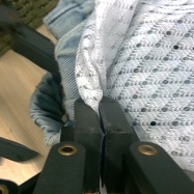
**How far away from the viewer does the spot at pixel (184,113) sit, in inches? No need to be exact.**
4 in

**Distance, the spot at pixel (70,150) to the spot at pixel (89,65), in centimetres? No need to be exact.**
4 cm

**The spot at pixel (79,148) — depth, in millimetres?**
69 mm

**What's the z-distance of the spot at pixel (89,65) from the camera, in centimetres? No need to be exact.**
10 cm

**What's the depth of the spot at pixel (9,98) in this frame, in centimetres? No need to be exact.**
23 cm

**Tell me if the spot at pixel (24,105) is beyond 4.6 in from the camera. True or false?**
True

